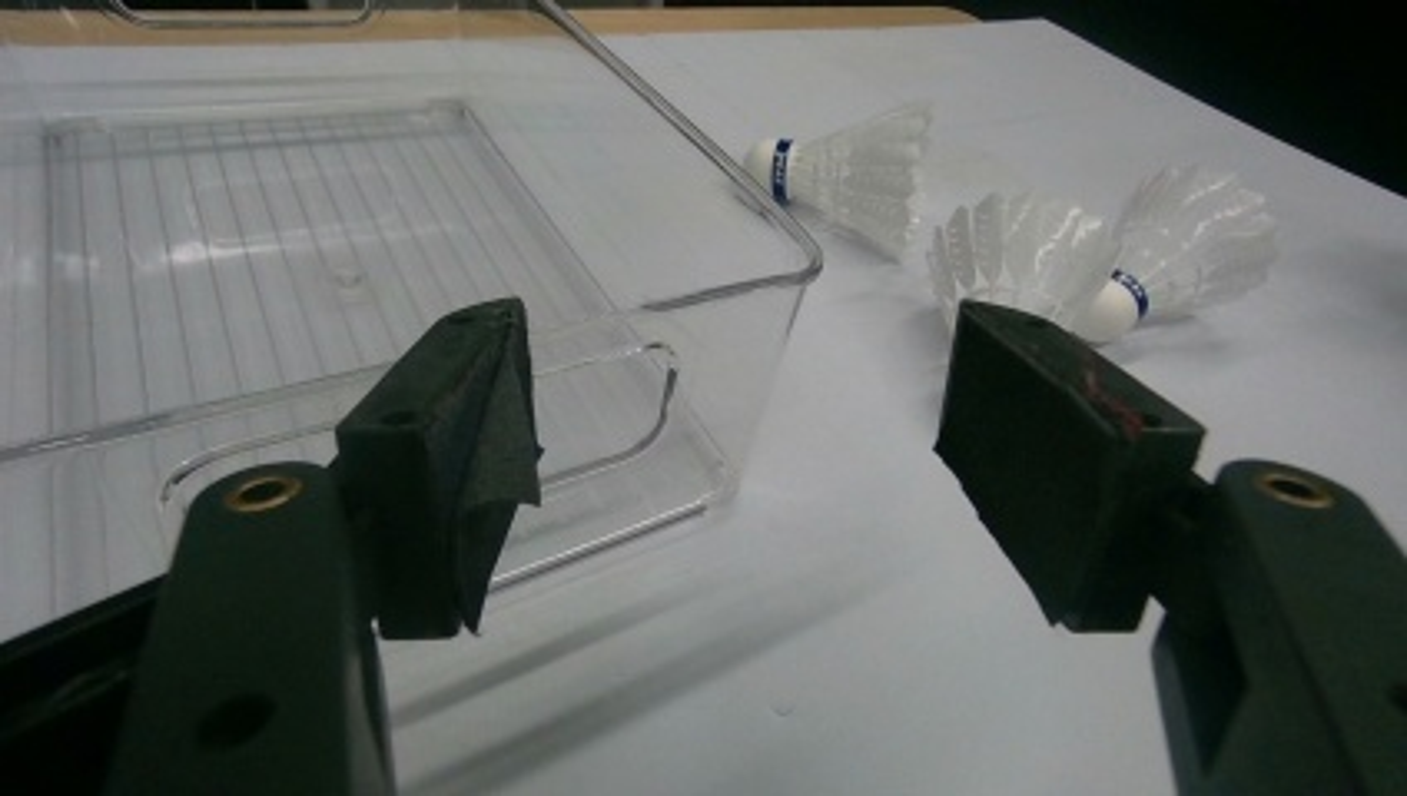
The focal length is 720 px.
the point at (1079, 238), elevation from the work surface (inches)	2.0
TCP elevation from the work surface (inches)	3.3
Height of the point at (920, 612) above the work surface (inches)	0.0
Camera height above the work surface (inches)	6.0
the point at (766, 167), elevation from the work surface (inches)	0.7
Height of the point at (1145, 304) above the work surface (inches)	0.8
